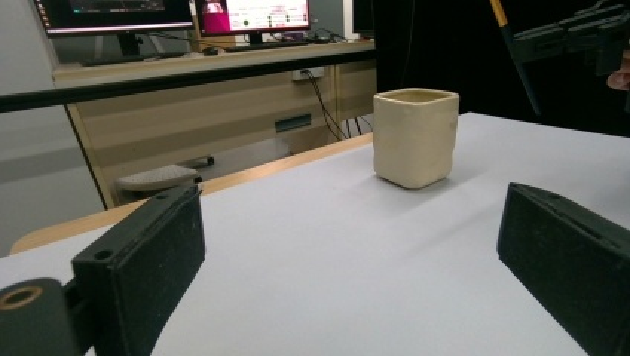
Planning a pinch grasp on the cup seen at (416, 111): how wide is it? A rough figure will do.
Best guess: 10 centimeters.
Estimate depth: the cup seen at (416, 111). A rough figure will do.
It's about 35 centimeters away.
